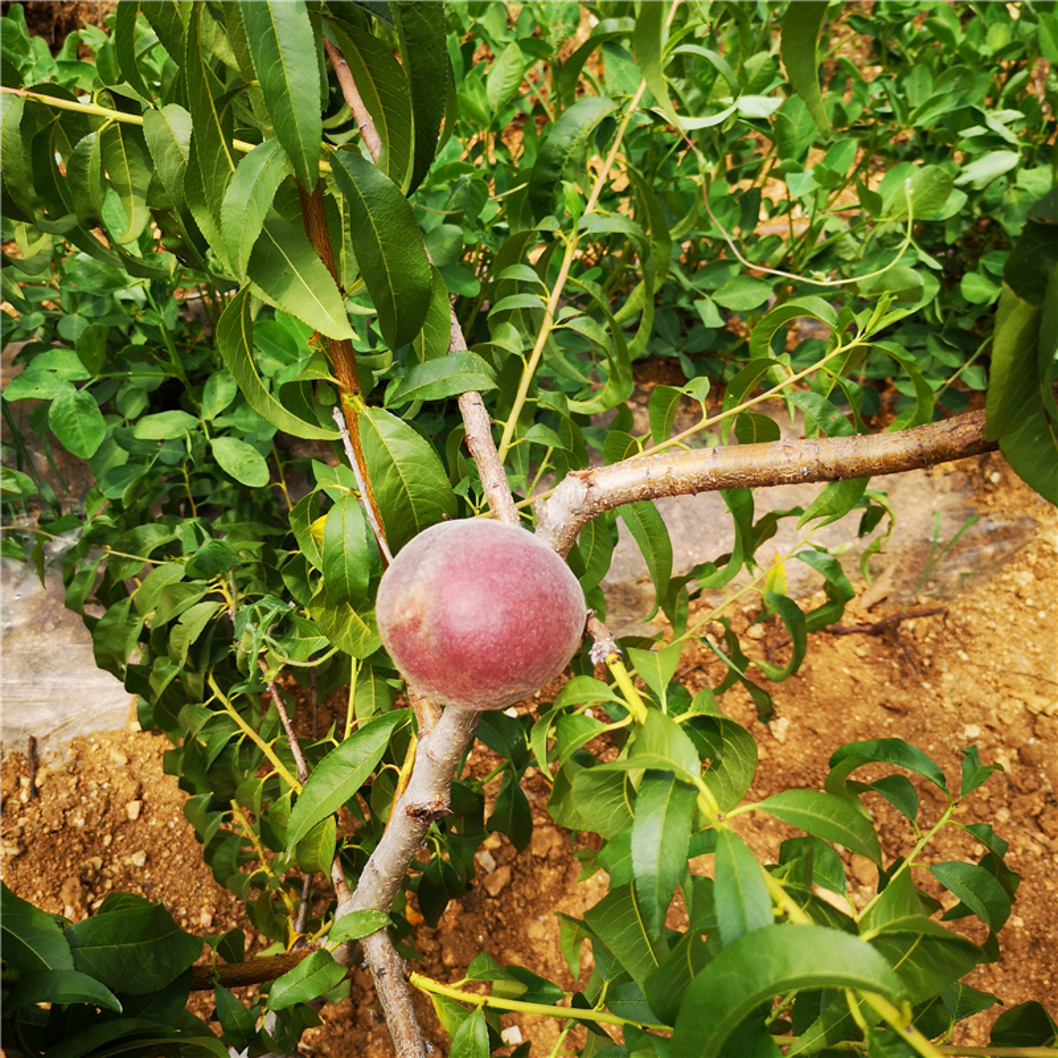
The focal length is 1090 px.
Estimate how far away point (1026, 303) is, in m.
0.291
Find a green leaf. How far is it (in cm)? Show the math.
Location: (385, 246)
Edge pixels: (353, 154), (414, 336)
Size in the image = √((414 − 353)² + (336 − 154)²) = 192 px
Actual size ≈ 6.3 cm
Distance = focal length × actual size / size in the image = 1090 × 6.3 / 192 = 35.8 cm
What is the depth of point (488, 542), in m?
0.359
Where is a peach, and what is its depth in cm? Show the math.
Location: (479, 612)
Edge pixels: (378, 602), (582, 626)
Size in the image = √((582 − 378)² + (626 − 602)²) = 205 px
Actual size ≈ 6.7 cm
Distance = focal length × actual size / size in the image = 1090 × 6.7 / 205 = 35.6 cm
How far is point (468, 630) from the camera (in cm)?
34.9
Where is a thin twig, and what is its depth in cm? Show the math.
Location: (363, 487)
Edge pixels: (335, 409), (389, 564)
Size in the image = √((389 − 335)² + (564 − 409)²) = 164 px
Actual size ≈ 6.5 cm
Distance = focal length × actual size / size in the image = 1090 × 6.5 / 164 = 43.2 cm
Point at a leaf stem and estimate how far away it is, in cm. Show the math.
Location: (561, 281)
Edge pixels: (500, 460), (640, 82)
Size in the image = √((640 − 500)² + (460 − 82)²) = 403 px
Actual size ≈ 17.0 cm
Distance = focal length × actual size / size in the image = 1090 × 17.0 / 403 = 46.0 cm
